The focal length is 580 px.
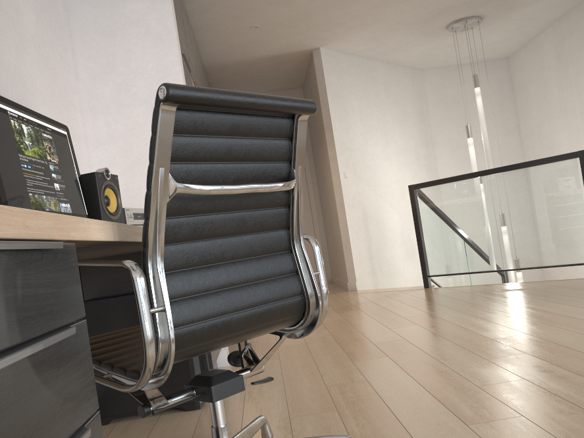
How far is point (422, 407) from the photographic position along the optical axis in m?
2.06

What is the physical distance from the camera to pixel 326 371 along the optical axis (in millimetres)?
2820

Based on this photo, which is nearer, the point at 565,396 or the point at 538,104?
the point at 565,396

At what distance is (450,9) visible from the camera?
5.94 metres

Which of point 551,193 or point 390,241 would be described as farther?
point 390,241

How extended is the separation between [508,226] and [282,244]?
4.03 metres

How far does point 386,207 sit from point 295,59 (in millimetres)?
2037

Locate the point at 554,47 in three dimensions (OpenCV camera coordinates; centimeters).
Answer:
(311, -203, 702)

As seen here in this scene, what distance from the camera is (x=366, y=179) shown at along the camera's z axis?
267 inches

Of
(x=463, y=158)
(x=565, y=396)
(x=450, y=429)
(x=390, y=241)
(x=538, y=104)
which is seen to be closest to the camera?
(x=450, y=429)

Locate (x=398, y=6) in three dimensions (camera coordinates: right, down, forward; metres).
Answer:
(1.02, -2.02, 5.64)

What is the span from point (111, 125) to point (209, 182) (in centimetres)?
227

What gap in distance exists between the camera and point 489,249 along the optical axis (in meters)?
5.19

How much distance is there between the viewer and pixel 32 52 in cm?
267

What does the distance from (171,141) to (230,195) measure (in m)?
0.22

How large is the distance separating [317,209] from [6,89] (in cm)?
590

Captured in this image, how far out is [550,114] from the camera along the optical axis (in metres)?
7.33

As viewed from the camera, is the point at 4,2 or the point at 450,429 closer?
the point at 450,429

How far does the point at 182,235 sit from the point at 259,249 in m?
0.24

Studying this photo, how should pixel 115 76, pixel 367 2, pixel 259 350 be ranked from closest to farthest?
pixel 115 76 → pixel 259 350 → pixel 367 2

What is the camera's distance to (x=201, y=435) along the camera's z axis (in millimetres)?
2112

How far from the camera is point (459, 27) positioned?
21.2 ft

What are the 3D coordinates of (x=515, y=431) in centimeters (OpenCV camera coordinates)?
(66, 62, 171)
